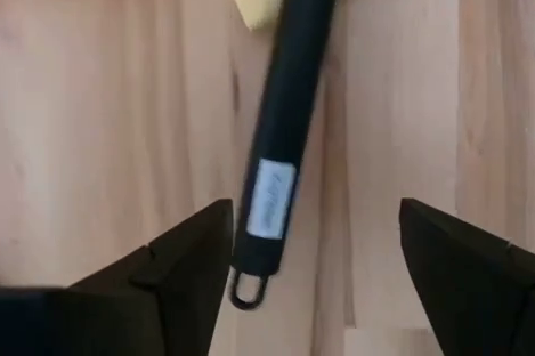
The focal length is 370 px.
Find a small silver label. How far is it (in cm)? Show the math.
Pixel: (275, 174)
Edges: (262, 237), (278, 163)
Size in pixels = √((278 - 262)² + (237 - 163)²) = 76 px
Physical size ≈ 2.8 cm
Depth = focal length × physical size / size in pixels = 370 × 2.8 / 76 = 13.6 cm
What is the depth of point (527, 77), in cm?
14.4
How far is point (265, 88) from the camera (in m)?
0.133
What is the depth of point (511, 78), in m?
0.145
